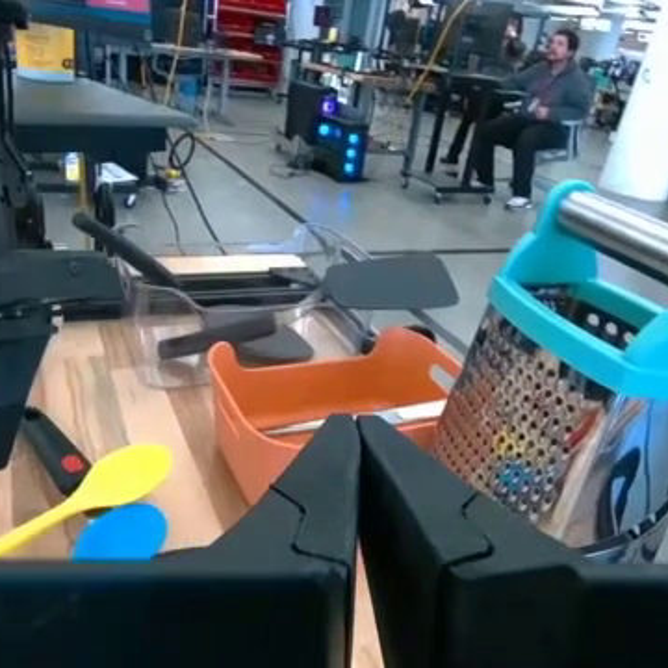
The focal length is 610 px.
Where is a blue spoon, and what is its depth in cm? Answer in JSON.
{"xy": [123, 537], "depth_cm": 37.1}
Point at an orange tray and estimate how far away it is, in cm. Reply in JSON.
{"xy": [271, 398], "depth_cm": 52.2}
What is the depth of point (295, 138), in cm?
507.8
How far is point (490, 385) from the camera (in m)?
0.339
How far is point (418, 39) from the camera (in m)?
4.673
